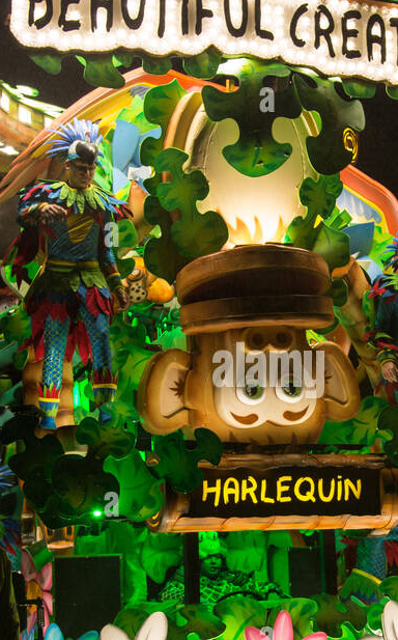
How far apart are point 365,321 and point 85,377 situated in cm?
234

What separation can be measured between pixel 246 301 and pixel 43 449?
1.77 metres

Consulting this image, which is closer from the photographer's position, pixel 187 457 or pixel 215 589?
pixel 187 457

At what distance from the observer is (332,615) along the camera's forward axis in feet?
28.7

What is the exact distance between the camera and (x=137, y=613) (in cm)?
803

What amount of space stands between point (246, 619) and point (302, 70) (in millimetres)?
4200

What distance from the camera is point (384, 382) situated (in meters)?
9.67

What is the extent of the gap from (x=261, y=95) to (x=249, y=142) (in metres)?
0.36

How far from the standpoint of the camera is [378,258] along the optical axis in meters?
10.6

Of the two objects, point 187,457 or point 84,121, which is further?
point 84,121

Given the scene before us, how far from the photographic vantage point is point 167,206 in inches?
356

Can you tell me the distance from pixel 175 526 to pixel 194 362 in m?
1.21

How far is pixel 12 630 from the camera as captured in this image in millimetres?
5656

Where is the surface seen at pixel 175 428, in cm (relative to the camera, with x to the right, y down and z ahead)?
(-17, 77, 872)

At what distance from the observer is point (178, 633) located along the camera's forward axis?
8.34 m

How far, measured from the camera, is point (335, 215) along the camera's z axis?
400 inches

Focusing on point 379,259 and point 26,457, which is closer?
point 26,457

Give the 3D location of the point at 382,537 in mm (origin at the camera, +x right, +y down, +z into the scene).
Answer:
(1536, 1816, 10097)

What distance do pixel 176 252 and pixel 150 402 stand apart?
3.77ft

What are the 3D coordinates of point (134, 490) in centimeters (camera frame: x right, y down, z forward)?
(-44, 116, 835)

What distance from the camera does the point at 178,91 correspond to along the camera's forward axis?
9633 mm
